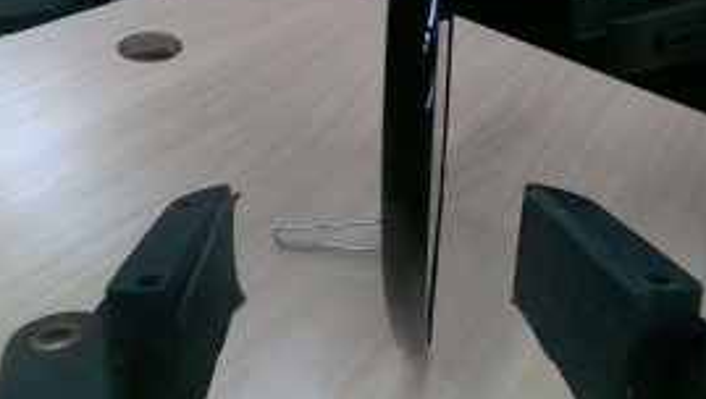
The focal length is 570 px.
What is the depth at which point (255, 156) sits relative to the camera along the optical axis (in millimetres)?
355

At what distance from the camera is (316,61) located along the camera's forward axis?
0.454 meters

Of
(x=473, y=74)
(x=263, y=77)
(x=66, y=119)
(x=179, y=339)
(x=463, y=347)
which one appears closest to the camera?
(x=179, y=339)

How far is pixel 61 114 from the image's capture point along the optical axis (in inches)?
14.26

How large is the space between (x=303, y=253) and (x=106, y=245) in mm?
102

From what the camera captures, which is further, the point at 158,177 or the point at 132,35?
the point at 132,35

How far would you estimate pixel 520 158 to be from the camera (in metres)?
0.389

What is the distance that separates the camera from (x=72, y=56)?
415 mm

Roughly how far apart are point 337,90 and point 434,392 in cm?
24.4

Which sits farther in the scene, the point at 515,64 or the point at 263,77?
the point at 515,64

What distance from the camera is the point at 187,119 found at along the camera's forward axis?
37.5 cm

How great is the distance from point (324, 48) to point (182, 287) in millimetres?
418

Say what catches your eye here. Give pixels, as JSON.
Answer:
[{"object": "thin wire stand", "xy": [329, 234]}]

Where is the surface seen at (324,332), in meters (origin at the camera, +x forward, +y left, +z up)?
(0.266, 0.014, -0.062)

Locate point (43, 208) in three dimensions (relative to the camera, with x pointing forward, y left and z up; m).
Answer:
(0.299, 0.168, -0.005)

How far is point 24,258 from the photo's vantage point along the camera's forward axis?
27.3cm

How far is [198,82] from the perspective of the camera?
409 millimetres

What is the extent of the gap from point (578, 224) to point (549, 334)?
0.061ft
